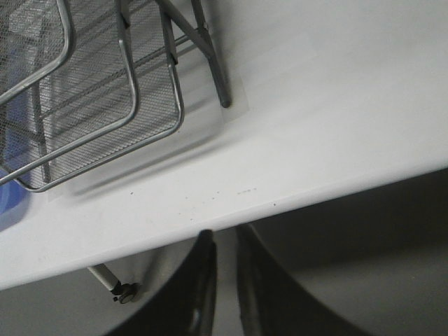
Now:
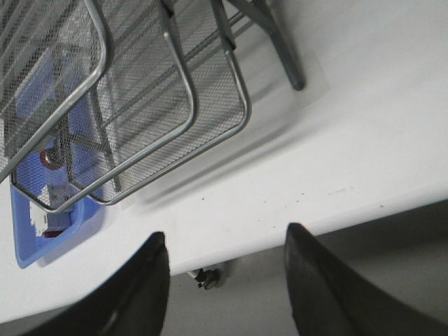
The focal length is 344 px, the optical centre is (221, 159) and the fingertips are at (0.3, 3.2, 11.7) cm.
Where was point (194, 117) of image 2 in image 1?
[134, 113]
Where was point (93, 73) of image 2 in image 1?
[52, 62]
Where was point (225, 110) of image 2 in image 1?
[161, 116]
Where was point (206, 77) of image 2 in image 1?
[149, 84]
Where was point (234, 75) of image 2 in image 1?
[173, 85]
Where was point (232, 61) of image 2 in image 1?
[173, 74]
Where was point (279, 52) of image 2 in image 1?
[213, 74]
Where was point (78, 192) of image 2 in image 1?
[6, 175]
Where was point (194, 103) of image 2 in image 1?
[137, 101]
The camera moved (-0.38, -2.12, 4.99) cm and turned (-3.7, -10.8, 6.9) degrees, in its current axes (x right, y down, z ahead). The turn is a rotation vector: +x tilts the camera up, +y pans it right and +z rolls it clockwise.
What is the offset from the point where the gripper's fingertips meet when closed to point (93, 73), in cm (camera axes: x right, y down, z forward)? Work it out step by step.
Match in image 1: (52, 62)
Lens distortion: small
Corrected for the turn = (52, 62) rotated by (3.7, 10.8, -6.9) degrees = (113, 62)
Disparity in x = 113 - 93 = 20 px
Pixels from centre = 113 - 221 = -108 px
Depth = (focal length * move right - pixels from centre * move ahead) / disparity = (344 * (-0.38) - (-108) * 4.99) / 20 = (-130.72 - (-538.92)) / 20 = 408.2 / 20 = 20.4 cm
Right of the camera = (x - centre x) * depth / focal length = (93 - 221) * 20.4 / 344 = -7.6 cm
Down from the camera = (y - centre y) * depth / focal length = (73 - 159) * 20.4 / 344 = -5.1 cm
Offset = (right, down, depth) - fingertips = (-7.6, -5.1, 20.4) - (0.3, 3.2, 11.7) = (-7.9, -8.3, 8.7) cm
Between the fingers? no
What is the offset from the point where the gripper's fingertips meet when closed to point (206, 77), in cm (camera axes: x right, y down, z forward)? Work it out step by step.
Match in image 1: (149, 84)
Lens distortion: small
Corrected for the turn = (149, 84) rotated by (3.7, 10.8, -6.9) degrees = (204, 68)
Disparity in y = 68 - 77 = -9 px, too small to triangulate
Depth ~ 33.2 cm
Right of the camera = (x - centre x) * depth / focal length = (206 - 221) * 33.2 / 344 = -1.4 cm
Down from the camera = (y - centre y) * depth / focal length = (77 - 159) * 33.2 / 344 = -7.9 cm
Offset = (right, down, depth) - fingertips = (-1.4, -7.9, 33.2) - (0.3, 3.2, 11.7) = (-1.7, -11.1, 21.5) cm
Between the fingers? no
